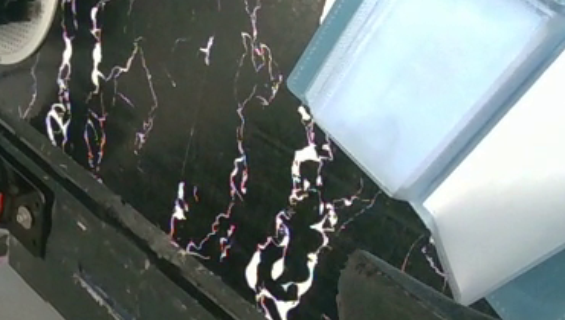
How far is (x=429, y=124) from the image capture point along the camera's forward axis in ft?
0.919

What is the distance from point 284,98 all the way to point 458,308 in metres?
0.238

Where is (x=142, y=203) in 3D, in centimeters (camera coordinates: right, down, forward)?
(-9.4, 2.9, 43.8)

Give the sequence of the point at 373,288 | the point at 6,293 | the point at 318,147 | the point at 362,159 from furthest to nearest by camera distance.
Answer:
the point at 6,293, the point at 318,147, the point at 362,159, the point at 373,288

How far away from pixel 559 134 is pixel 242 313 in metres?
0.221

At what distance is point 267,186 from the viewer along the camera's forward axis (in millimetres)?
364

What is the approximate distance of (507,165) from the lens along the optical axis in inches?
10.48

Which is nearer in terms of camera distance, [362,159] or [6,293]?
[362,159]

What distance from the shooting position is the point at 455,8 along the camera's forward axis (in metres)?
0.264

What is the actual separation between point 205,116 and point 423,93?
0.469 feet

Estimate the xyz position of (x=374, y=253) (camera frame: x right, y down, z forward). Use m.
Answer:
(0.043, 0.046, 0.333)

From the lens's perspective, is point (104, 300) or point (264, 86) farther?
point (104, 300)

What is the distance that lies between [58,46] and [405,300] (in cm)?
39.4

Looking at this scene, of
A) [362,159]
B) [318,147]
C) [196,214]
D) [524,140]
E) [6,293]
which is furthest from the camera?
[6,293]

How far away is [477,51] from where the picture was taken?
262mm

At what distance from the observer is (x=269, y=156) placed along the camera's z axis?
35.8 centimetres

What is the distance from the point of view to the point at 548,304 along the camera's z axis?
0.267 metres

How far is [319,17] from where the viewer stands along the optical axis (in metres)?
0.319

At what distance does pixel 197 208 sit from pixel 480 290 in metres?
0.191

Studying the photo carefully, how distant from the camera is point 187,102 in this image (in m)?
0.388

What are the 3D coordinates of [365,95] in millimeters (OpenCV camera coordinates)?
(34, -27, 294)

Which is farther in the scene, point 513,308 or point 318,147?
point 318,147

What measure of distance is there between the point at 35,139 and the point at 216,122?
202mm
